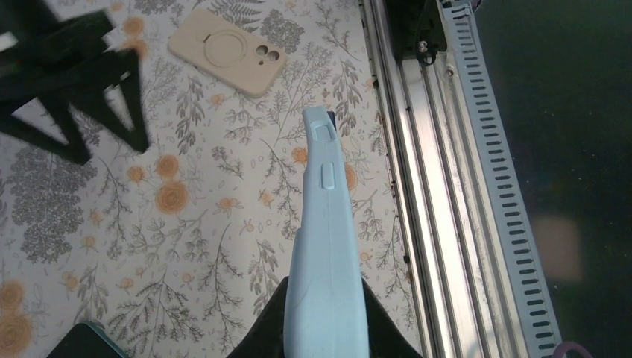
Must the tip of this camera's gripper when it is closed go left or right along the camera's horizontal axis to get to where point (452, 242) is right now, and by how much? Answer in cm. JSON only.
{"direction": "right", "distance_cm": 15.3}

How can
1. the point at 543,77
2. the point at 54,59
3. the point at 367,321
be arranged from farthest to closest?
the point at 543,77, the point at 54,59, the point at 367,321

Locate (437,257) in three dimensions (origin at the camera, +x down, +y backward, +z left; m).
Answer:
(0.092, -0.372, -0.139)

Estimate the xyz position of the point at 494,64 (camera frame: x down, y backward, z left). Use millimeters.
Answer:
(-151, -426, -236)

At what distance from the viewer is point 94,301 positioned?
35.6 cm

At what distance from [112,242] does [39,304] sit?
0.323 ft

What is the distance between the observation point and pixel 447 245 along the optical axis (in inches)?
14.55

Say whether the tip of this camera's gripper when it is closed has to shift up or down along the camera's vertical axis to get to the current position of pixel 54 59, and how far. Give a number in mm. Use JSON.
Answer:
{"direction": "up", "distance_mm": 106}

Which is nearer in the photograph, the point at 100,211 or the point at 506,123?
the point at 100,211

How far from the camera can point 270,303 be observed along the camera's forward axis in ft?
0.24

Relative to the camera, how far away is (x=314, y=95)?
0.42 meters

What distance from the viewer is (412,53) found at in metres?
0.42

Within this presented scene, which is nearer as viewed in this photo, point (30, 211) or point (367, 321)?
point (367, 321)

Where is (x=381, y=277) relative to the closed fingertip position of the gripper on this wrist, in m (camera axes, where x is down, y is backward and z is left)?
(0.077, -0.269, -0.071)

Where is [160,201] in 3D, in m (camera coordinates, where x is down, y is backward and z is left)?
(0.027, -0.384, 0.187)

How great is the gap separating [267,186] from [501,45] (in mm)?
366

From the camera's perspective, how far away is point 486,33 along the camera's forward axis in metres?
0.44

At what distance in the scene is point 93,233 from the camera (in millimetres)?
375

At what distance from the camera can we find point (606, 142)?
39.6cm

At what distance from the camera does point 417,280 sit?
364 mm

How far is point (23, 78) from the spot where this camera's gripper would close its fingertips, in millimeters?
230

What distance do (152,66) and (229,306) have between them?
1.065 ft

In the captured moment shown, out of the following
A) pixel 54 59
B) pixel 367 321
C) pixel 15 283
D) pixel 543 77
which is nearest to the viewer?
pixel 367 321

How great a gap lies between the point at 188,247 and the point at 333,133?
0.31 m

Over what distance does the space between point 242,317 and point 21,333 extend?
240 mm

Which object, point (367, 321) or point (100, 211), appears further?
point (100, 211)
